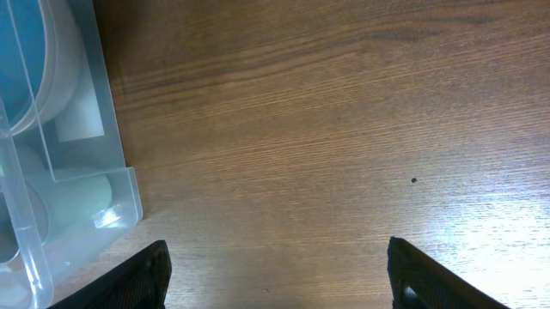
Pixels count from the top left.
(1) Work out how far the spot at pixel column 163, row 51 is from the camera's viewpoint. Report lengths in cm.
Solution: Roughly 29.5 centimeters.
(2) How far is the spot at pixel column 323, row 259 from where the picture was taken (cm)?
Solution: 29.2 centimeters or so.
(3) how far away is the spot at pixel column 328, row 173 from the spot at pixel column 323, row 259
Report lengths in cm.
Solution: Best guess: 9.3 centimeters.
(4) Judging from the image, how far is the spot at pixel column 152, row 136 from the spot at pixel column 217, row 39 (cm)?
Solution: They're about 13.0 centimeters apart.
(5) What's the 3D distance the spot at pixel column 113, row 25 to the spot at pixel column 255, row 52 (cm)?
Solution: That's roughly 16.6 centimeters.
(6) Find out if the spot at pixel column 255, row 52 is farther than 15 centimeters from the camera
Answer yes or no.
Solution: Yes
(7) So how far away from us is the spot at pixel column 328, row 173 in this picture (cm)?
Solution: 27.6 centimeters.
